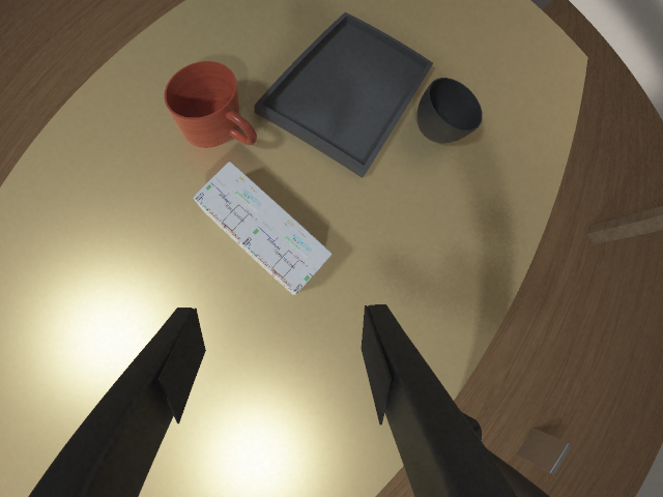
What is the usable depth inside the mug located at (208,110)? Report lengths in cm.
7.0 cm.
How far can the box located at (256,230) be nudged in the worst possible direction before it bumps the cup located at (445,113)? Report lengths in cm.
21.2 cm.
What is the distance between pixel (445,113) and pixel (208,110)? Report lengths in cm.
33.2 cm.
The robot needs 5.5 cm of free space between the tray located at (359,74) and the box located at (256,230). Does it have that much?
Yes.
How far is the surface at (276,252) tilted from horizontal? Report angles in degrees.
0°.
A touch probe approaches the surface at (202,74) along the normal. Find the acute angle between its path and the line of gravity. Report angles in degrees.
89°.
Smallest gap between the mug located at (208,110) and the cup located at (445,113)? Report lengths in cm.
21.1 cm.
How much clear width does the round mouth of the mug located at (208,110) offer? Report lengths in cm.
7.6 cm.
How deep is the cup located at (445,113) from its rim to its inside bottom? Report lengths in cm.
6.1 cm.
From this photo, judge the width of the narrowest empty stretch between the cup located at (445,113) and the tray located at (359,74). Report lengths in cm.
1.3 cm.
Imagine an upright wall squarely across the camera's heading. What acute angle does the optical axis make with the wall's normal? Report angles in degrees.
76°.
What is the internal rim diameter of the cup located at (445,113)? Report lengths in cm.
7.9 cm.
